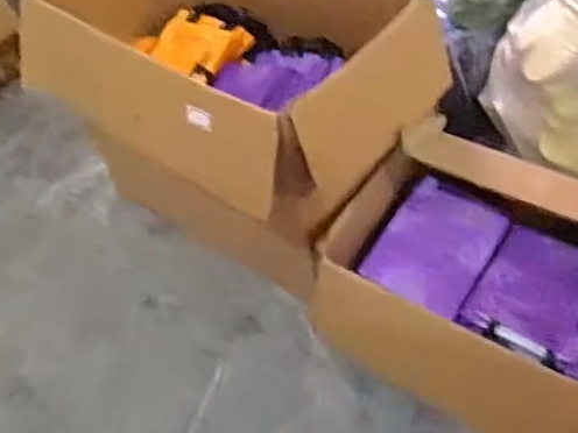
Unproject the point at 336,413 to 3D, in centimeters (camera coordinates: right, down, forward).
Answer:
(9.4, 35.6, 138.4)

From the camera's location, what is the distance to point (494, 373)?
4.323 feet

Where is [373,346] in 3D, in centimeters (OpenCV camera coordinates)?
(16.9, 24.3, 141.6)

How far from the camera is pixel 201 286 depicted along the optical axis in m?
1.491

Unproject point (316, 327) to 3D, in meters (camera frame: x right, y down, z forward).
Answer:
(0.059, 0.209, 1.433)

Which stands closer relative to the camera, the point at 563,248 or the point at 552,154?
the point at 563,248

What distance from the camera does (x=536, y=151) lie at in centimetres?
145.2

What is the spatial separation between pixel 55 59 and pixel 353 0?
72.1cm

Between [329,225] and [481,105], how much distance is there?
58.7 cm

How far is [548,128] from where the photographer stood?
1.397 m

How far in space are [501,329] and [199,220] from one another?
64.1cm

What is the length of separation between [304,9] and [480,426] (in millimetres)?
1020

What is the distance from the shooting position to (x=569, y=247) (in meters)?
1.237

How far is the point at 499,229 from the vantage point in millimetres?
1307

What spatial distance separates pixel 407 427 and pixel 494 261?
13.52 inches

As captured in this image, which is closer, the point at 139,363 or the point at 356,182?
the point at 356,182

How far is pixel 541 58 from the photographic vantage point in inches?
54.48

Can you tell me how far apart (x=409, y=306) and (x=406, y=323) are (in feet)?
0.105

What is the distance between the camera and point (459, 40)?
5.015 feet

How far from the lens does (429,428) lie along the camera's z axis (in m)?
1.352
